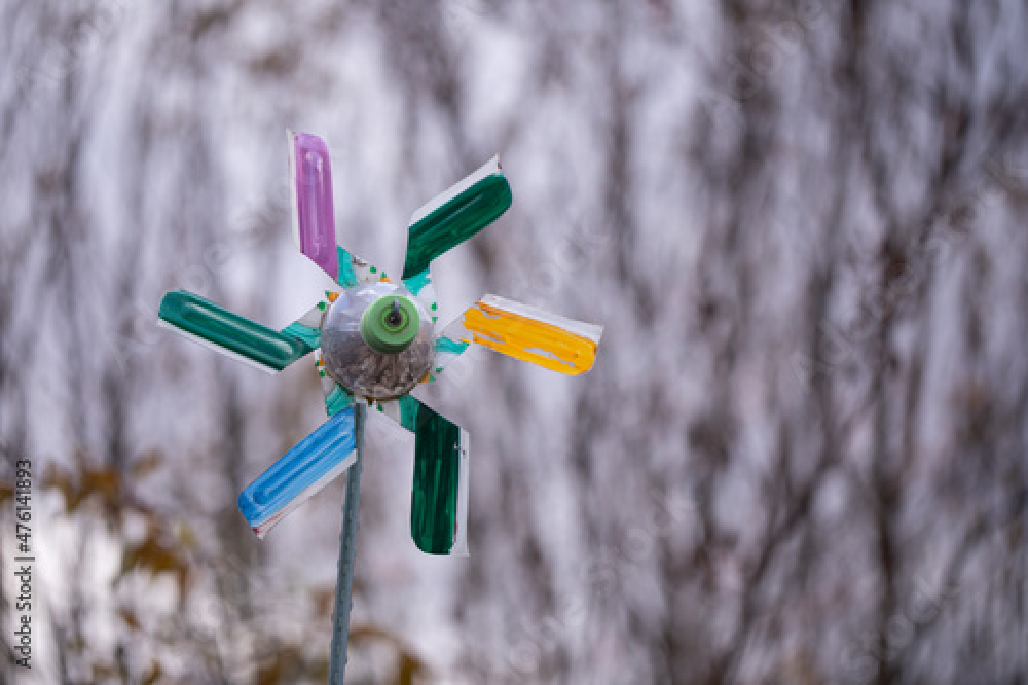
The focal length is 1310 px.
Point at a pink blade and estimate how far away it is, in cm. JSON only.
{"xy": [313, 200], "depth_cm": 82.8}
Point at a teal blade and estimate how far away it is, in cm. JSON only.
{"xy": [231, 332], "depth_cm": 81.1}
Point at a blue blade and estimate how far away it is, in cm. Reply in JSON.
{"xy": [301, 474], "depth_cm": 79.9}
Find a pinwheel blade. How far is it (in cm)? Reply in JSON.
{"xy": [521, 336], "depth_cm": 83.8}
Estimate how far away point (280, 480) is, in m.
0.799
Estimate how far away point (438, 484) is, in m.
0.833
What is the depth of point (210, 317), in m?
0.809
